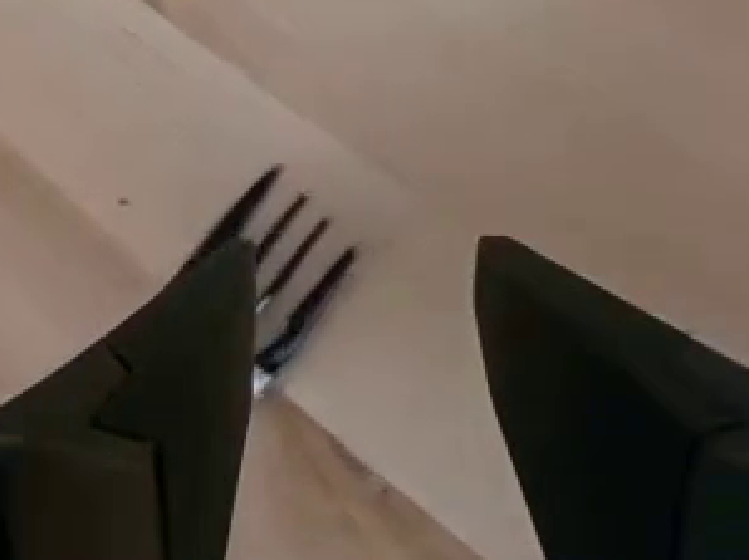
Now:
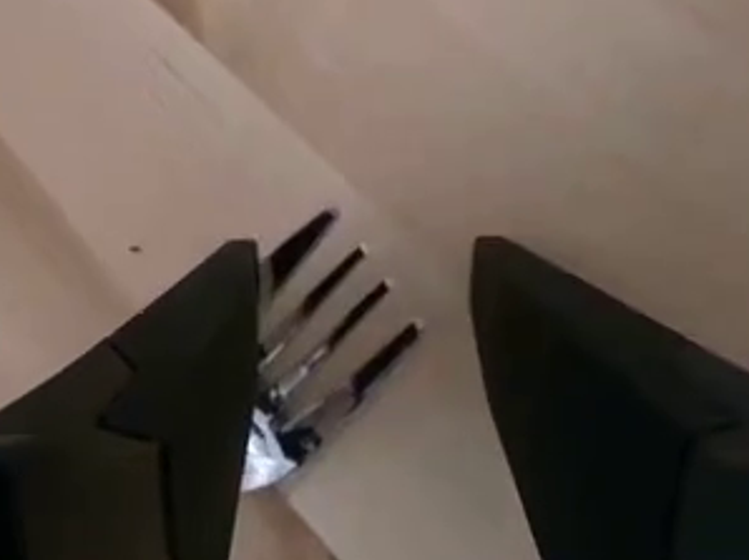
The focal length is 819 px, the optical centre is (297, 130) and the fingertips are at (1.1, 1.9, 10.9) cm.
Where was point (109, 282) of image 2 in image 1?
[99, 234]
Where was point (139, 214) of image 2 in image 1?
[126, 173]
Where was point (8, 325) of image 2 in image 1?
[5, 292]
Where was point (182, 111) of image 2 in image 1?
[153, 79]
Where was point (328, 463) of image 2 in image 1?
[308, 363]
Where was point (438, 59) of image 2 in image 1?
[378, 14]
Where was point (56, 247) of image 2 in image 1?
[45, 212]
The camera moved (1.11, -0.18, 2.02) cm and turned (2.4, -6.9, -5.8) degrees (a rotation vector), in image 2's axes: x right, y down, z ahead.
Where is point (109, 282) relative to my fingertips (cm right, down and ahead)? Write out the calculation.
In image 1: (99, 234)
Lens distortion: small
Corrected for the turn = (99, 234) rotated by (-2.4, 6.9, 5.8) degrees = (189, 251)
Shift in x = 189 - 109 = 80 px
Pixels from centre = 189 - 297 = -108 px
Depth = (focal length * move right - pixels from centre * move ahead) / shift = (819 * 1.11 - (-108) * 2.02) / 80 = (909.09 - (-218.16)) / 80 = 1127.25 / 80 = 14.1 cm
Right of the camera = (x - centre x) * depth / focal length = (109 - 297) * 14.1 / 819 = -3.2 cm
Down from the camera = (y - centre y) * depth / focal length = (282 - 130) * 14.1 / 819 = 2.6 cm
Offset = (right, down, depth) - fingertips = (-3.2, 2.6, 14.1) - (1.1, 1.9, 10.9) = (-4.3, 0.7, 3.2) cm
Is that point where the fingertips would close? no
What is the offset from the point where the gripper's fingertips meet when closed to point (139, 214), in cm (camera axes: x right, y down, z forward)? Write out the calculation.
In image 1: (126, 173)
Lens distortion: small
Corrected for the turn = (126, 173) rotated by (-2.4, 6.9, 5.8) degrees = (221, 194)
Shift in x = 221 - 139 = 82 px
Pixels from centre = 221 - 297 = -76 px
Depth = (focal length * move right - pixels from centre * move ahead) / shift = (819 * 1.11 - (-76) * 2.02) / 82 = (909.09 - (-153.52)) / 82 = 1062.61 / 82 = 13.0 cm
Right of the camera = (x - centre x) * depth / focal length = (139 - 297) * 13.0 / 819 = -2.5 cm
Down from the camera = (y - centre y) * depth / focal length = (214 - 130) * 13.0 / 819 = 1.3 cm
Offset = (right, down, depth) - fingertips = (-2.5, 1.3, 13.0) - (1.1, 1.9, 10.9) = (-3.6, -0.6, 2.1) cm
Is that point where the fingertips would close? no
